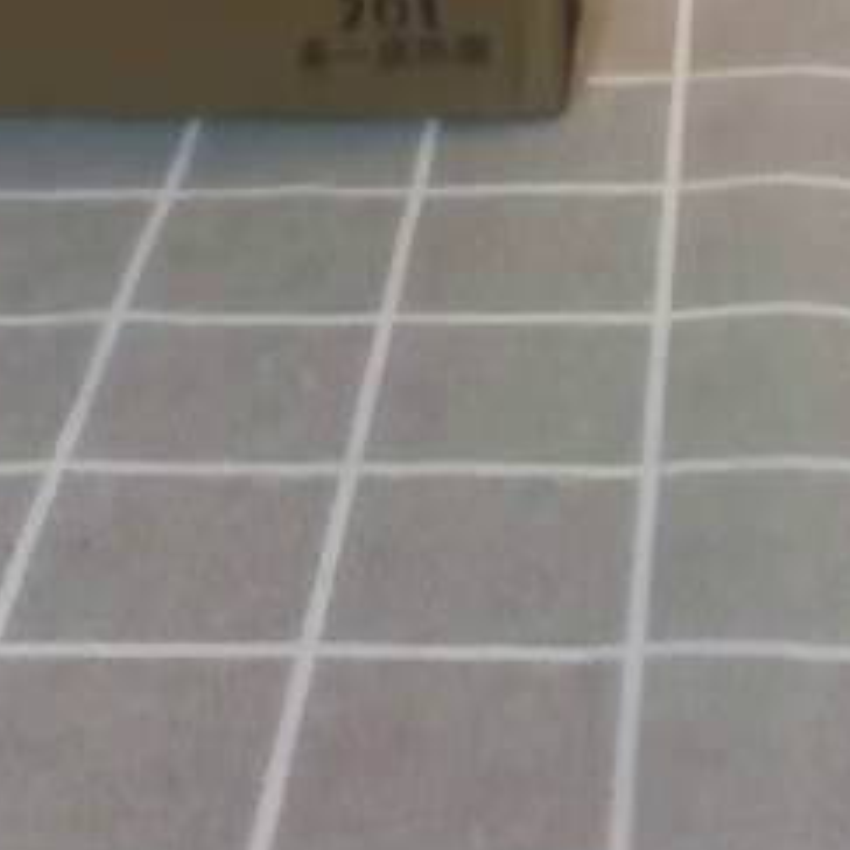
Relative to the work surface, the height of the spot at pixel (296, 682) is 0.0 cm.
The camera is 23.0 cm above the work surface.
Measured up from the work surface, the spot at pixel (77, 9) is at 2.5 cm.
